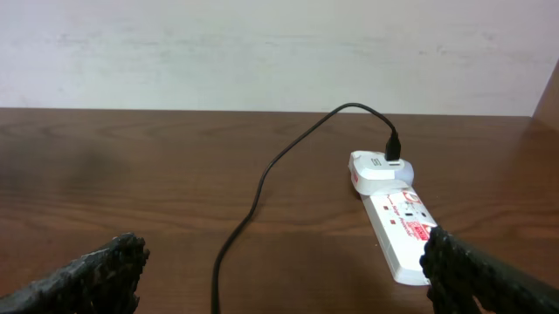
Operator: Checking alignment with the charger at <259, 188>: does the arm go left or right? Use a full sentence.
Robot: Relative to my fingers, the charger at <259, 188> is on my left.
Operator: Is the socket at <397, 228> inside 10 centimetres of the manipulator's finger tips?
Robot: No
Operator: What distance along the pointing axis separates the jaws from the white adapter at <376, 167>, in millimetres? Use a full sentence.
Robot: Projected onto the approach axis, the distance from the fingertips to the white adapter at <376, 167> comes to 223 millimetres.
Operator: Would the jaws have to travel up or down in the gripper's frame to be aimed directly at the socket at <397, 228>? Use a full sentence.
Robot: To aim directly at the socket at <397, 228>, the end effector must shift, in its own frame, down.
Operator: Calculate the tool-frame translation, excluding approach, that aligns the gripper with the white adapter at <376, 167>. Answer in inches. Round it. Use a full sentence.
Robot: The sideways and vertical offset from the gripper's axis to the white adapter at <376, 167> is 5 inches right and 3 inches down.
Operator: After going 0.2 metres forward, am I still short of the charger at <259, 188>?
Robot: Yes
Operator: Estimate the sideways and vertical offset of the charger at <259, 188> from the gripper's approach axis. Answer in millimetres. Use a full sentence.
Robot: To line the gripper up with the charger at <259, 188> in its own frame, it should move 23 millimetres left and 115 millimetres down.
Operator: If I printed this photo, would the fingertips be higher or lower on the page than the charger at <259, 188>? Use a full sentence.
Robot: In the photo, the fingertips appear lower than the charger at <259, 188>.
